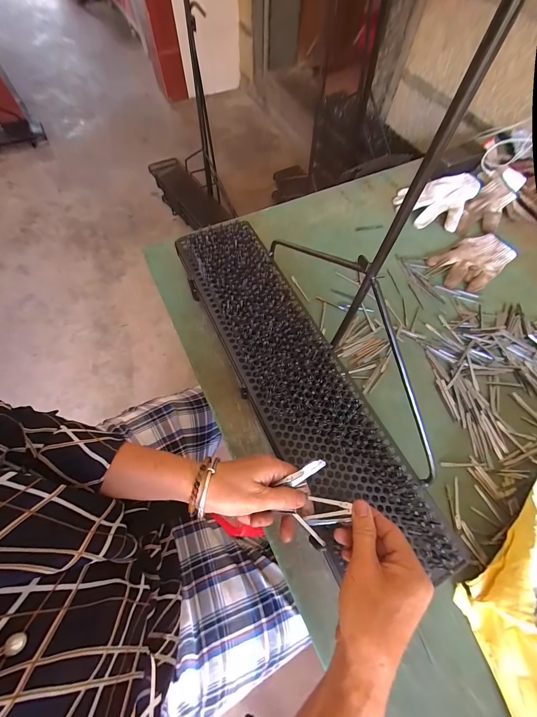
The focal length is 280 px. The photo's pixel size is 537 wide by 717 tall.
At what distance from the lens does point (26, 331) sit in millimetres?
1254

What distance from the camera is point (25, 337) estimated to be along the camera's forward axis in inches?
48.69

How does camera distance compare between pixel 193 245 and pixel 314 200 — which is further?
pixel 314 200

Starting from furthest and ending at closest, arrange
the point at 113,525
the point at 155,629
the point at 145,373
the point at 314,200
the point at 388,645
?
1. the point at 145,373
2. the point at 314,200
3. the point at 155,629
4. the point at 113,525
5. the point at 388,645

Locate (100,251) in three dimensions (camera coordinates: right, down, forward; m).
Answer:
(-0.885, -0.562, 1.491)

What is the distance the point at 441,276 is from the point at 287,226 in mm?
344

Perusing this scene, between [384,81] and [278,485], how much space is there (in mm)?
1523

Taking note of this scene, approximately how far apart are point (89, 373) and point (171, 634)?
1066mm

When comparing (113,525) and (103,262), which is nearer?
(113,525)

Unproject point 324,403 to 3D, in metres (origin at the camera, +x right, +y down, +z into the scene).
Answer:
(0.076, 0.061, 0.385)

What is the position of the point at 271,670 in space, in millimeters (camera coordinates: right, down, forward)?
(4, 417, 379)

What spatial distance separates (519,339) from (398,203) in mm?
404

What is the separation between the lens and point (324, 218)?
0.618 meters

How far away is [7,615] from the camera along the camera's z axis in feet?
0.576

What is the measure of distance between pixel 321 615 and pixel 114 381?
104.5 centimetres

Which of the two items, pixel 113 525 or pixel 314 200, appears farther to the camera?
pixel 314 200

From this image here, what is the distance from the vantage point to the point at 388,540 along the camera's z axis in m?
0.264

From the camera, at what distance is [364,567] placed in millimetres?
241

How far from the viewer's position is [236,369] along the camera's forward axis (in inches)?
16.27

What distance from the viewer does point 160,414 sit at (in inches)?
19.78

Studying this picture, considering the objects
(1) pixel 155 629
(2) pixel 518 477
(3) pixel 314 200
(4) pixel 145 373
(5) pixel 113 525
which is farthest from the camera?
(4) pixel 145 373

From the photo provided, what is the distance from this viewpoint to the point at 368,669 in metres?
0.200

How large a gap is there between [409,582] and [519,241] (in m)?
0.795
